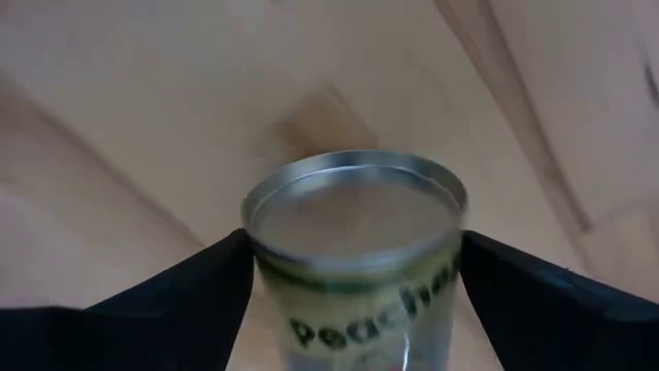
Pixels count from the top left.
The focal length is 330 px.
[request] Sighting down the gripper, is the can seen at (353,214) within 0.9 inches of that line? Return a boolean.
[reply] true
